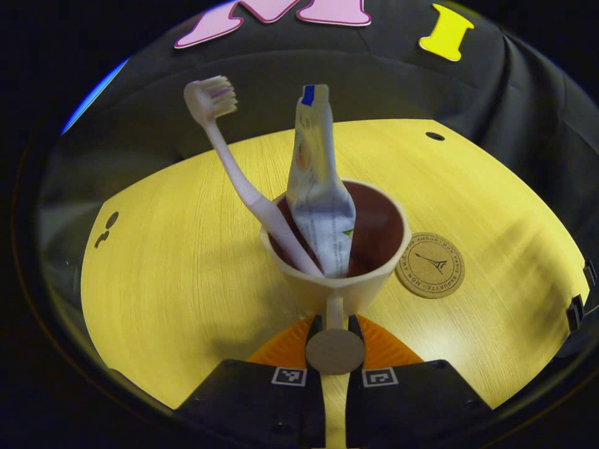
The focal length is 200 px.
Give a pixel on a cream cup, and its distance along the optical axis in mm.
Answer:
[338, 284], 95 mm

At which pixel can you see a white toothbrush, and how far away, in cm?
(232, 168), 9.9 cm

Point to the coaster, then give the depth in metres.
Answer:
(430, 264), 0.181 metres

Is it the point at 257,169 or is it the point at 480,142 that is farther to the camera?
the point at 480,142

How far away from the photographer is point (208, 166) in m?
0.37

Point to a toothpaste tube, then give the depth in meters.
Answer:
[316, 180], 0.101 meters

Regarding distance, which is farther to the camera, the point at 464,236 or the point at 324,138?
the point at 464,236

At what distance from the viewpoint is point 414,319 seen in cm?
14.8

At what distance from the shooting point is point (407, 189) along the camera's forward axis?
259 millimetres

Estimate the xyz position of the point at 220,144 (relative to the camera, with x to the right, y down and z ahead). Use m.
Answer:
(-0.045, -0.049, 0.096)

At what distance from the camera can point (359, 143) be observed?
0.35 meters

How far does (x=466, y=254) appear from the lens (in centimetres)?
17.8

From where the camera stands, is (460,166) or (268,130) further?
(268,130)

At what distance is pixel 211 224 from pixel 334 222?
0.21 metres

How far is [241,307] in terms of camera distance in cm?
18.6

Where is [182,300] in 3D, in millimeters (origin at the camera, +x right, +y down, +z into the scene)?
(-148, 100, 197)

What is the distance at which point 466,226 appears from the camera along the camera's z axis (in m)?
0.20

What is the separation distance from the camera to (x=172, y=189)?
343 mm

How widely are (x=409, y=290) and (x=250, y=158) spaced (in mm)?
357

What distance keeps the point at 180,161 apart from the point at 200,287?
1.153 ft

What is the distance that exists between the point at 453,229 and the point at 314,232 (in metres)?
0.21
